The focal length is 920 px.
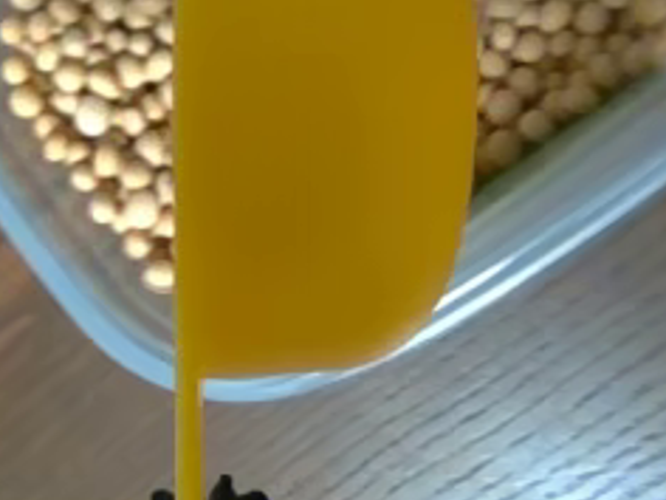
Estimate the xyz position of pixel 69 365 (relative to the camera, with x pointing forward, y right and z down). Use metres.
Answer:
(0.257, -0.077, 0.034)

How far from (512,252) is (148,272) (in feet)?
0.229

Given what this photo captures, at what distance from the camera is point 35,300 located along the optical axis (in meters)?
0.255

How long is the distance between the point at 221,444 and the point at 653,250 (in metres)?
0.120

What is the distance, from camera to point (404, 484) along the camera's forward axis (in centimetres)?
24.5

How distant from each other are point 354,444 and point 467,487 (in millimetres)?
30

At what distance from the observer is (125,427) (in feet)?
0.844

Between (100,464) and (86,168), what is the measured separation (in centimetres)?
11.3

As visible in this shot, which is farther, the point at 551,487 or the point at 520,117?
the point at 551,487

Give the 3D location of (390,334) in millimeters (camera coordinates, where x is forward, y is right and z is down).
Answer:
(98, 6, 9)

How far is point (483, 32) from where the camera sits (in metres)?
0.179

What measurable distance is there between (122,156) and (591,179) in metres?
0.087

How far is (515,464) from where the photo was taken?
23.9cm

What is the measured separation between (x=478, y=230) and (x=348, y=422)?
0.094 metres

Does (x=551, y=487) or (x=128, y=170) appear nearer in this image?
(x=128, y=170)

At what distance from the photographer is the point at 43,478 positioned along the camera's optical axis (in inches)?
10.45

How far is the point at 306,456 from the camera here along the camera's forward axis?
24.9 cm

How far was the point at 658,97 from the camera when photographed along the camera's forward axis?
6.21 inches

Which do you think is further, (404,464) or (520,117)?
(404,464)

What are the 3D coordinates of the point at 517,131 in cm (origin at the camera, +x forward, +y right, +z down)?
(17.7, 3.3, -2.2)

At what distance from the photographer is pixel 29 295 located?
25.6cm
